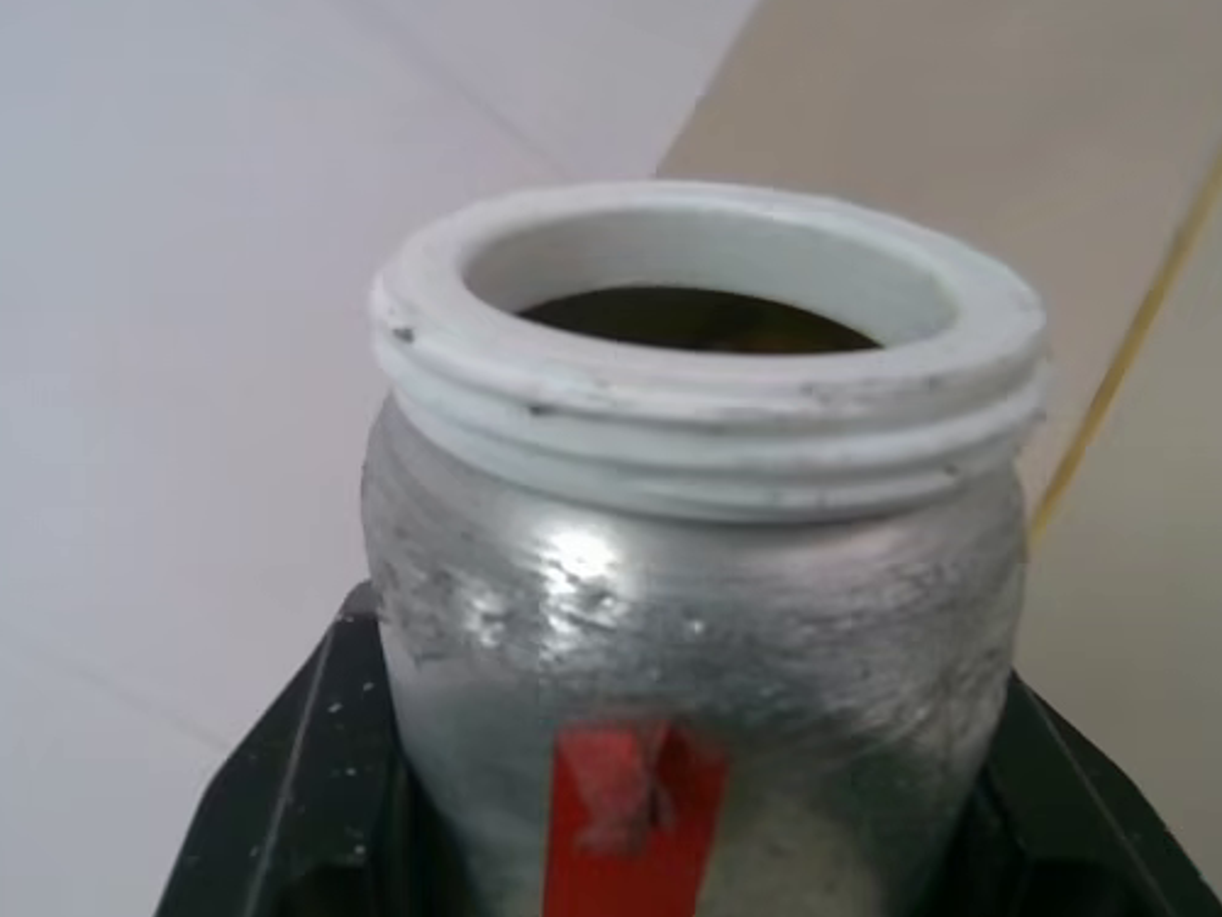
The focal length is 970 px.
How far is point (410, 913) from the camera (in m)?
0.064
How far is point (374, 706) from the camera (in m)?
0.068
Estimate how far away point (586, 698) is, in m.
0.055
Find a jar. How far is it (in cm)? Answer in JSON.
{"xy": [650, 523], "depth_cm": 5.3}
